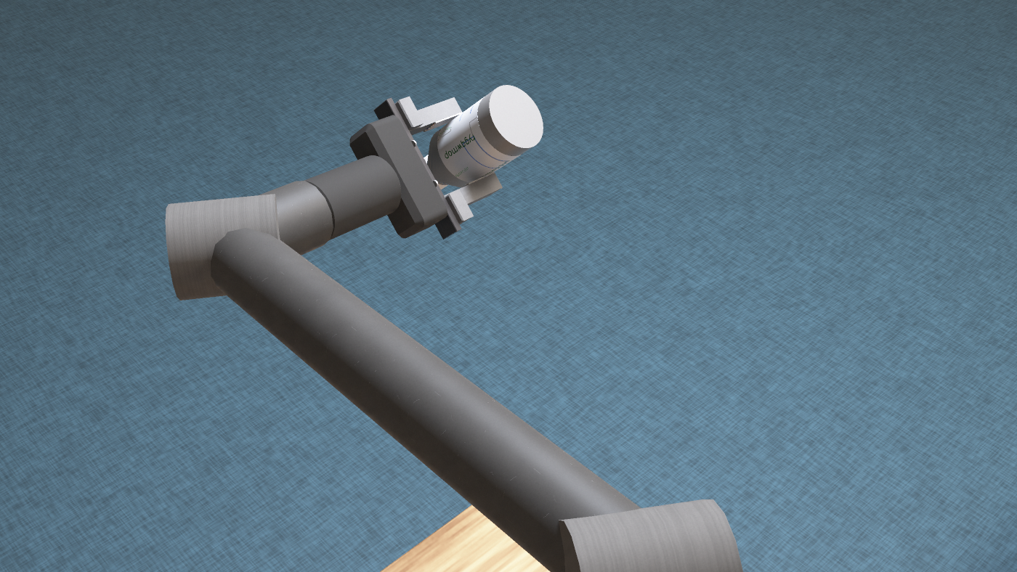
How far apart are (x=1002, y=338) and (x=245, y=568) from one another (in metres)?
1.462

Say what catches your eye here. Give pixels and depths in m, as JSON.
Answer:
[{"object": "bottle", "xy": [484, 137], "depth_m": 0.841}]

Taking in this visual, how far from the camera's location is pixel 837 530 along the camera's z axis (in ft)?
5.884

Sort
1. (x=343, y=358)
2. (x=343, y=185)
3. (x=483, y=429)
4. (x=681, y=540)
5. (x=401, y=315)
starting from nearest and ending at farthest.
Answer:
1. (x=681, y=540)
2. (x=483, y=429)
3. (x=343, y=358)
4. (x=343, y=185)
5. (x=401, y=315)

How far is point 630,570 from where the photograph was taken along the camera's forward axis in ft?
1.500

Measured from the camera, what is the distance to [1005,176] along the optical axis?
2562 millimetres

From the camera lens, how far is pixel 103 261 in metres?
2.275

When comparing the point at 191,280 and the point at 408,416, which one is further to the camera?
the point at 191,280

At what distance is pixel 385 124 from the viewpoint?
0.818 m

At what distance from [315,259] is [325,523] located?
2.211 feet

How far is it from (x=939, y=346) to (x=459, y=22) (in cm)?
159.7

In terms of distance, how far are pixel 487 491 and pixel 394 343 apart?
110 mm

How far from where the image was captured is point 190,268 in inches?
27.24

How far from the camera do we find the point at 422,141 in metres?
2.632

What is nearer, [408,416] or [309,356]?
[408,416]

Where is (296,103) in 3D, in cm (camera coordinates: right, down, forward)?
(-52.5, -45.1, 275.1)

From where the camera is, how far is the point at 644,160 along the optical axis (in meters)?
2.588

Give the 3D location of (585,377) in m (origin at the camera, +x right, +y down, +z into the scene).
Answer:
(0.142, 0.168, 2.048)
